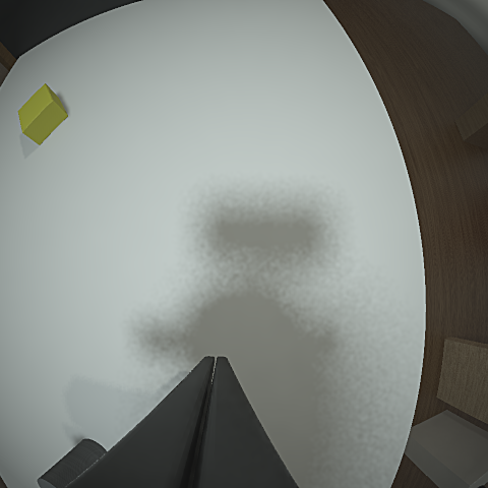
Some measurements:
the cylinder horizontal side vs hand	left
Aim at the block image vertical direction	up
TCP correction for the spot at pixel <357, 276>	8.7cm to the right, then 2.7cm up
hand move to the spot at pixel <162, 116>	5.0cm to the left, then 14.7cm up, then 7.4cm forward
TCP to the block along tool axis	5.6cm
